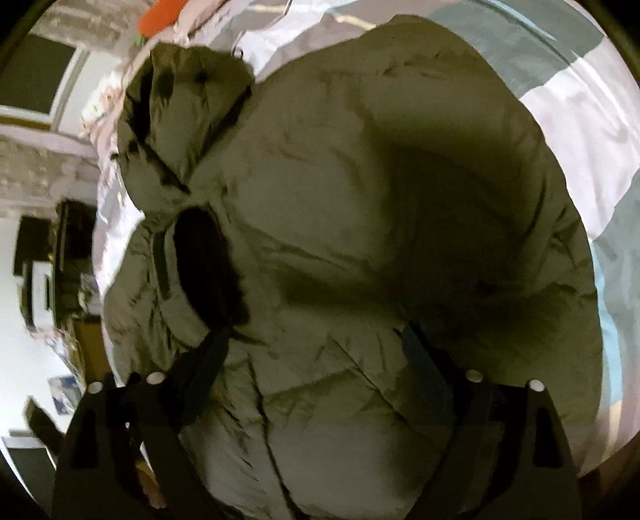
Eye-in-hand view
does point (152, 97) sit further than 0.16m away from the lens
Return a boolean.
true

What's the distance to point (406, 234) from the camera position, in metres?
~0.165m

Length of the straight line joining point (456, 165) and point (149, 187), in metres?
~0.390m

